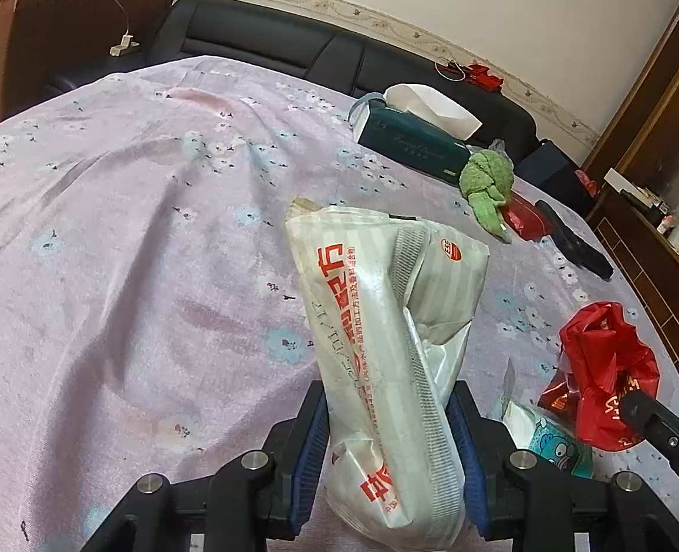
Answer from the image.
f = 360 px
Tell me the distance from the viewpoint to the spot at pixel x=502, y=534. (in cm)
Close to 5.5 centimetres.

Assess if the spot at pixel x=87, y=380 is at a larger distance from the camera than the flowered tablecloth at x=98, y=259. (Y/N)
N

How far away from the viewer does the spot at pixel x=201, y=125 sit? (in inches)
Roughly 13.2 inches.

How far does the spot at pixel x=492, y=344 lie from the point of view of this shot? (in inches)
Around 9.4 inches.

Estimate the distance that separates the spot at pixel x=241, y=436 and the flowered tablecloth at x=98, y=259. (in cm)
Just about 12.8 centimetres.

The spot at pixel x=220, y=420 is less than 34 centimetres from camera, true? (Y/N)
Y

